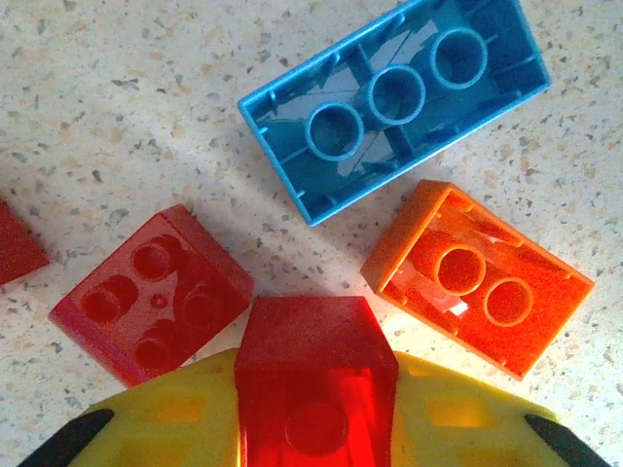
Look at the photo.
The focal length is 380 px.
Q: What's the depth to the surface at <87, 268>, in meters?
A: Roughly 0.107 m.
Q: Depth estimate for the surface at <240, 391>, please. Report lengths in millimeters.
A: 71 mm or so.
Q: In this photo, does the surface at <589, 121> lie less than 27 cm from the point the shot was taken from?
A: yes
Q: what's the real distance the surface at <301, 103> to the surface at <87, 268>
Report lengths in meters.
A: I get 0.076 m.
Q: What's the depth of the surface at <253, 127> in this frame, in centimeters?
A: Estimated at 8.1 cm.
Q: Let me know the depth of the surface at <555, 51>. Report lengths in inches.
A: About 4.2 in.
